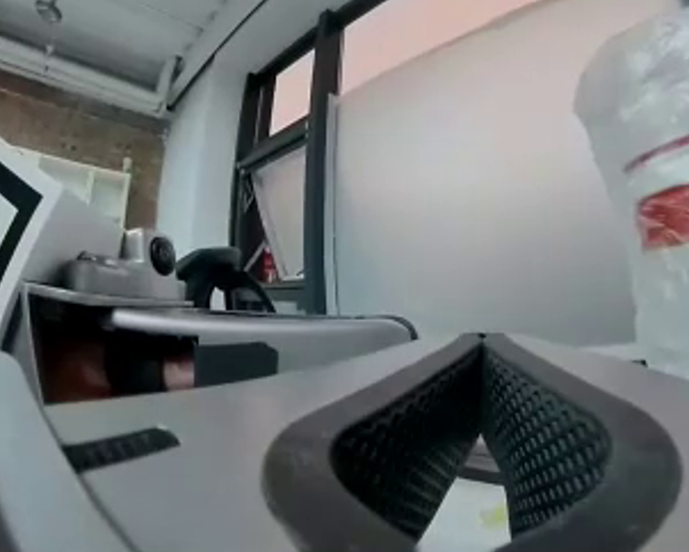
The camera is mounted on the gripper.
Prompt: Tell me which of point [537, 153] and point [295, 115] is more distant from the lens.
Response: Point [295, 115].

Prompt: Tell me which of point [603, 302] and point [345, 220] is more distant from the lens.
Response: Point [345, 220].

Prompt: Checking: how far is point [587, 334] from point [537, 185]?
Response: 48.9 centimetres.

Prompt: Estimate depth: point [537, 185].
Response: 92.4 centimetres.

Prompt: How far away from the viewer does point [507, 23] sit?
Response: 93.8 centimetres.

Prompt: Please verify whether the lens is less than 43 centimetres from point [587, 334].
Response: No.

Prompt: how far between point [345, 220] and point [295, 115]
Response: 94.2 centimetres.

